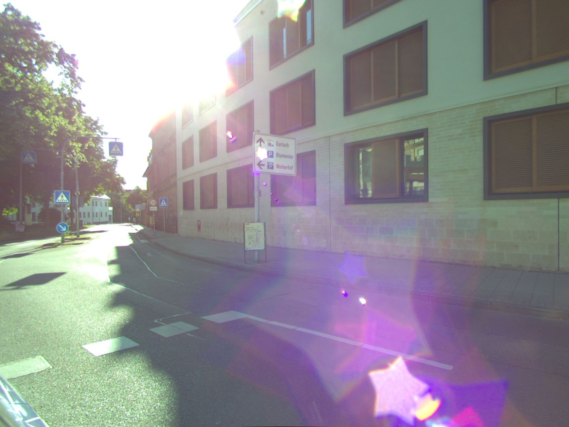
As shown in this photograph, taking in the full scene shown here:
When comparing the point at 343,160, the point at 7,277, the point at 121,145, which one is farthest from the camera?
the point at 121,145

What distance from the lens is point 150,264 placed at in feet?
41.6

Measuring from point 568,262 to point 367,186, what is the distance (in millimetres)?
7004

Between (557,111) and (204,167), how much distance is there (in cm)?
1839

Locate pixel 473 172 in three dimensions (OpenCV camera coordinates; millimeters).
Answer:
(4935, -1052, 9249)

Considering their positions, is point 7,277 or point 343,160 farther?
point 343,160

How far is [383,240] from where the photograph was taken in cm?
1125

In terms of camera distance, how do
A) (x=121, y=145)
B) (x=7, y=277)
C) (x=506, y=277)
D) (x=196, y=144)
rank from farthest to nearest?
(x=196, y=144) → (x=121, y=145) → (x=7, y=277) → (x=506, y=277)

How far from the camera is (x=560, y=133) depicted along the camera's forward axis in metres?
8.05

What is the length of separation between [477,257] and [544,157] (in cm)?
278

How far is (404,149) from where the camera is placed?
36.8ft

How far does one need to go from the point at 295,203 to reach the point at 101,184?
47.2 metres

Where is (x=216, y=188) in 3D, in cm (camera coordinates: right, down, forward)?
(-410, -144, 2138)

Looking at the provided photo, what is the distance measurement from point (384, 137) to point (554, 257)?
17.8ft

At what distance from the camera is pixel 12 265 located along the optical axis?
40.0ft

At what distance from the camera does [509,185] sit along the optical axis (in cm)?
886

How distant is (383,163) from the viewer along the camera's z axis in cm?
1144

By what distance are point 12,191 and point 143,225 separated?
3340 centimetres

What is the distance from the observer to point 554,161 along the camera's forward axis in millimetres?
8126

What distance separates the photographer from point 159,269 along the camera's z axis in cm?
1124

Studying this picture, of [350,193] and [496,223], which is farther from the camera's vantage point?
[350,193]

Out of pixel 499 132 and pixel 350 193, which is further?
pixel 350 193

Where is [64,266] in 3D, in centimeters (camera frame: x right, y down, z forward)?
(-755, 176, 1216)
